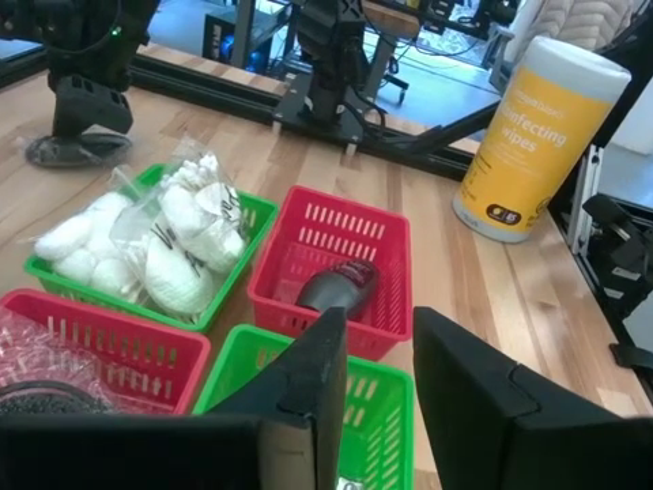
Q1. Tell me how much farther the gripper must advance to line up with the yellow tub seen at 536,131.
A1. The gripper's remaining advance to be level with the yellow tub seen at 536,131 is 0.376 metres.

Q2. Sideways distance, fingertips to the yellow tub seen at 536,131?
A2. The horizontal offset in the image from the tool tip to the yellow tub seen at 536,131 is 0.187 metres right.

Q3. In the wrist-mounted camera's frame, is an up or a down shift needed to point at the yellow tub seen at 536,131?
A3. For the jaws to point directly at the yellow tub seen at 536,131, the camera frame direction is up.

